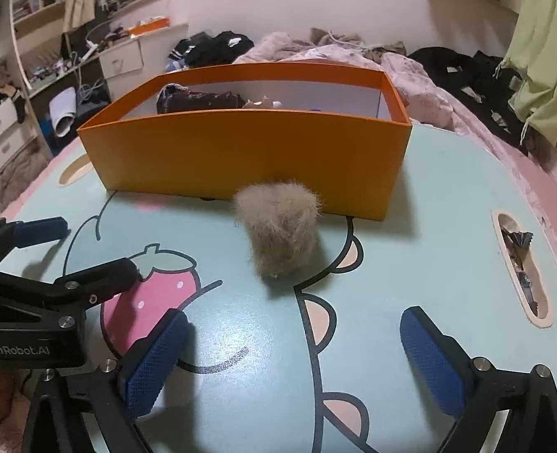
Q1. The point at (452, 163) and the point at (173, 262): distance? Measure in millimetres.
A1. 270 millimetres.

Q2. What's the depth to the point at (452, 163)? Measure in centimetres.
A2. 21.8 centimetres.

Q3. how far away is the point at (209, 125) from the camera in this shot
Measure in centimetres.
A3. 14.3 centimetres.

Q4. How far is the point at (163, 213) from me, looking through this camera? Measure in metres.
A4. 0.184 metres.

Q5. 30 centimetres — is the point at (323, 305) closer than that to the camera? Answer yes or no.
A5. Yes.

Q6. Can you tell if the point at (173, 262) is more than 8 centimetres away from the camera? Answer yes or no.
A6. Yes.

